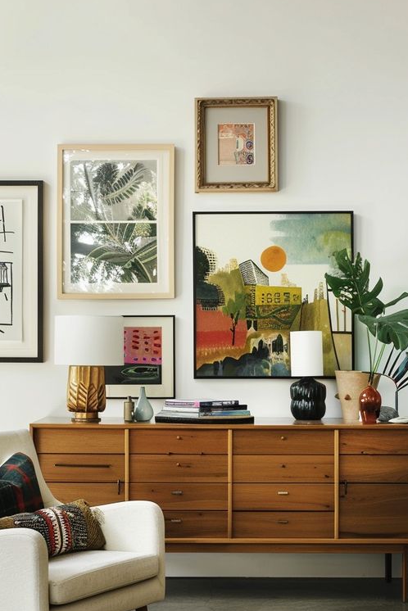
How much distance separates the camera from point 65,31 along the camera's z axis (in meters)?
4.40

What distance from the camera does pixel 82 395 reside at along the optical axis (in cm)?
397

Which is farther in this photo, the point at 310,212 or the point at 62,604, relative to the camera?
the point at 310,212

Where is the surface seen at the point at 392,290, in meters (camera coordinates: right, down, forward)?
(1.00, -0.08, 4.37)

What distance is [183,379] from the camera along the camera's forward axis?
14.2ft

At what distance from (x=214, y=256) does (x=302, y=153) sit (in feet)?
2.39

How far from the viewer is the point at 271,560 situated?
4254 millimetres

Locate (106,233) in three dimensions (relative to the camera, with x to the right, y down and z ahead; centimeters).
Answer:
(-52, -38, 435)

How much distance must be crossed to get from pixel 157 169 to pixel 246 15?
37.6 inches

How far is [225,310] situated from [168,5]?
1665 millimetres

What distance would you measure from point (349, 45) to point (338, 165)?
0.65 meters

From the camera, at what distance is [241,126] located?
436 cm

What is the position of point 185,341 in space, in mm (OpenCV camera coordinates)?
(-99, 190, 4328)

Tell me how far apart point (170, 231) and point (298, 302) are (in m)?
0.78

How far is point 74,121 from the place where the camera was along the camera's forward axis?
437 centimetres

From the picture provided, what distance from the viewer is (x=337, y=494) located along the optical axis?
381 cm

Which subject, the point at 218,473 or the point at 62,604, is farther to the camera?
the point at 218,473

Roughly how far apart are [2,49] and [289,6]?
1.56 metres

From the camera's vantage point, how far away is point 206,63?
440cm

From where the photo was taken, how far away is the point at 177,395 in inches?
170
